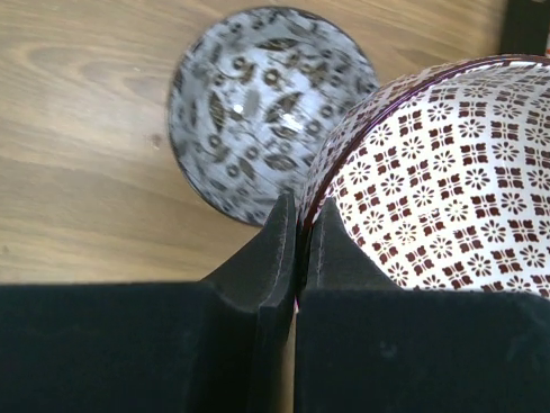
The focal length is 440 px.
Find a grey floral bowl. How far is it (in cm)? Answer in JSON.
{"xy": [264, 107], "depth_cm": 27.6}
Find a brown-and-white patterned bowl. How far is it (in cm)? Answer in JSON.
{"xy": [484, 180], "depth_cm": 16.9}
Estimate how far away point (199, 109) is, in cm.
24.9
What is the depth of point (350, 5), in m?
0.306
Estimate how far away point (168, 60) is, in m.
0.266
